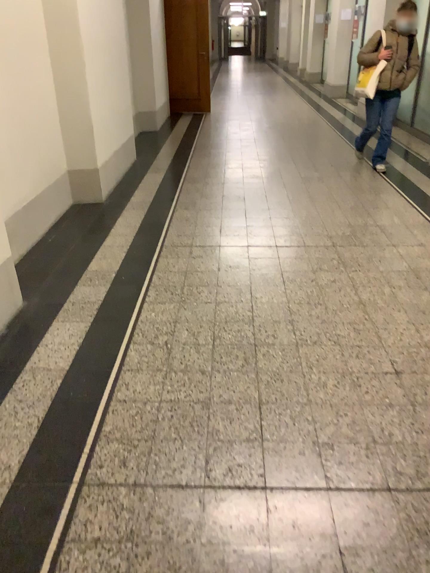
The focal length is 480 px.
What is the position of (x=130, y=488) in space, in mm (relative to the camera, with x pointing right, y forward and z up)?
(-276, 1562, -682)

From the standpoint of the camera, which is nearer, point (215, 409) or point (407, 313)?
point (215, 409)

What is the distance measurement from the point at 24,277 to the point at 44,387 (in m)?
1.09

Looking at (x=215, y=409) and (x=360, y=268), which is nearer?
(x=215, y=409)

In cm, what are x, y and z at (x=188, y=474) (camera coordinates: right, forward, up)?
(-9, 161, -66)

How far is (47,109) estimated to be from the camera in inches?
141

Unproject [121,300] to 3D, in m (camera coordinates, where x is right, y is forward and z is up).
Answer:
(-0.52, 2.67, -0.11)

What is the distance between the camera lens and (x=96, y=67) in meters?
4.13

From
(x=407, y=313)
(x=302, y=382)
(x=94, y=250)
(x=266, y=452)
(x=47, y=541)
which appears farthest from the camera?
(x=94, y=250)

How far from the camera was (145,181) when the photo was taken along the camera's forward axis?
187 inches

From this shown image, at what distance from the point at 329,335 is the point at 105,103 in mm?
3385

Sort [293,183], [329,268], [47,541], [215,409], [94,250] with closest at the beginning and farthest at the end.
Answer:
[47,541] → [215,409] → [329,268] → [94,250] → [293,183]

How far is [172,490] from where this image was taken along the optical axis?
61.1 inches

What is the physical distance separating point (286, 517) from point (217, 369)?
756 millimetres

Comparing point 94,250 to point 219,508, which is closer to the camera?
point 219,508

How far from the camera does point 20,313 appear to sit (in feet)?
8.35

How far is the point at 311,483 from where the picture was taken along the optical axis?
5.16 feet

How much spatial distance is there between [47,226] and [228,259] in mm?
1491

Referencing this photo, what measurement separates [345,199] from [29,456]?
3.44m

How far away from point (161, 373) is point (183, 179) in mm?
3038

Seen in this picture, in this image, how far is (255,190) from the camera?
14.7 ft

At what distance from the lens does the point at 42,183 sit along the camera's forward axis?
351 centimetres

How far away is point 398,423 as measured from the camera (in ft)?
5.96
